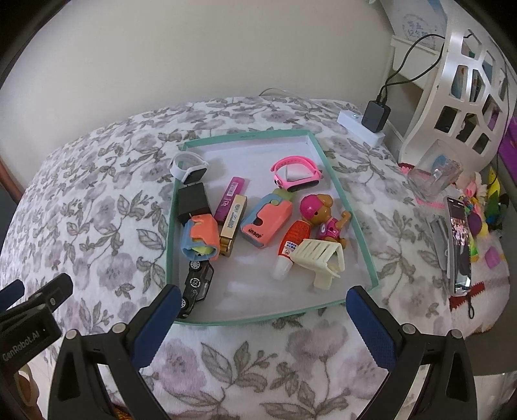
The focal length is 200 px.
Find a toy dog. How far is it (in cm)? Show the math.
Pixel: (315, 206)
Endpoints: (299, 209), (346, 225)
Apparent size = √((346 - 299)² + (225 - 209)²) = 50 px
Physical size ≈ 6.2 cm
Distance = focal length · physical size / apparent size = 200 · 6.2 / 50 = 24.8 cm
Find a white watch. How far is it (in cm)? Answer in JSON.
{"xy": [180, 174], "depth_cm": 26.2}
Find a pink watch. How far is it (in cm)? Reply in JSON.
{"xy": [291, 185], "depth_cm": 25.3}
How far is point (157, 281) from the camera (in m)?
0.222
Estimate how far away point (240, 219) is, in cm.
25.4
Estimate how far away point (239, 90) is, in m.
0.477
